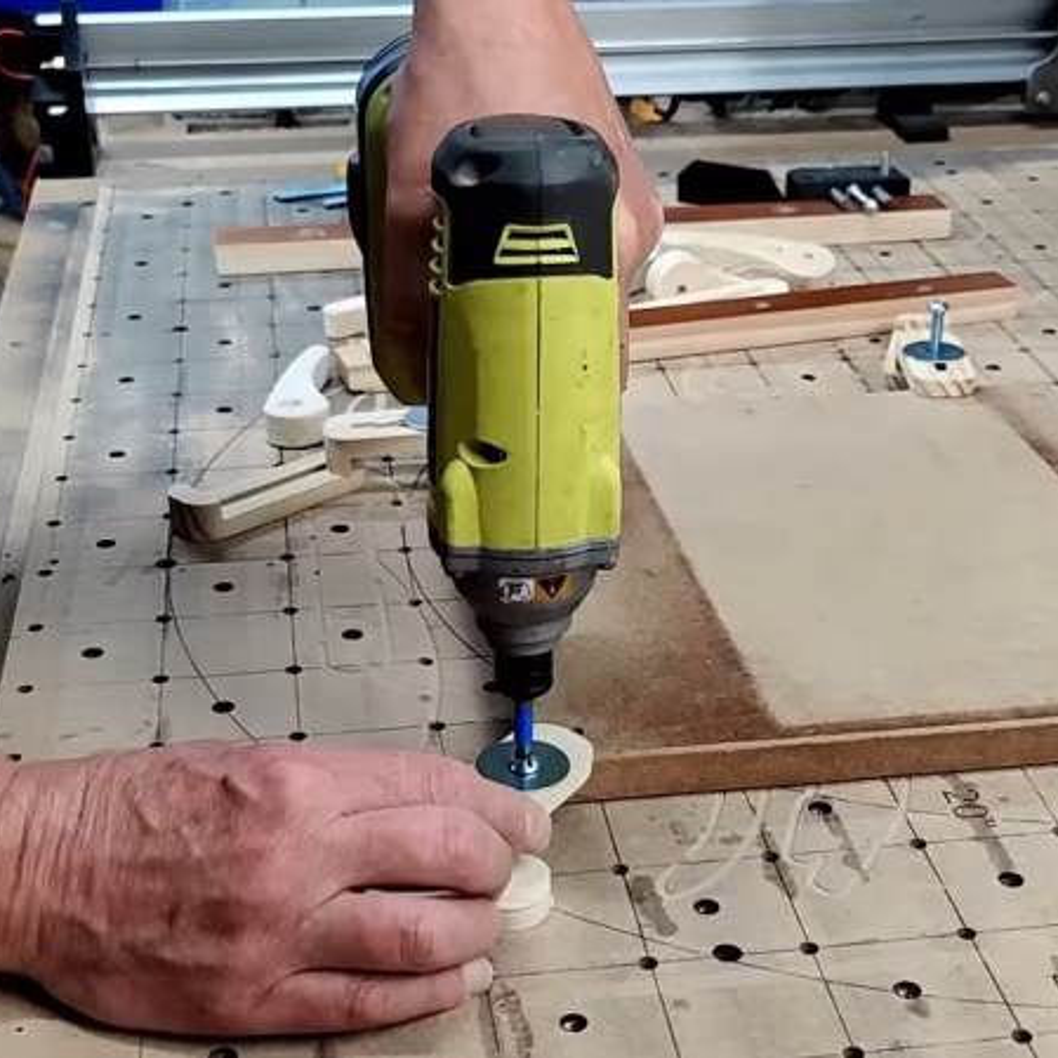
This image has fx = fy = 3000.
* **farther item, the yellow power drill vs the wood strip seen at <708, 217>:** the wood strip
* **larger physical object the wood strip seen at <708, 217> or the yellow power drill:** the wood strip
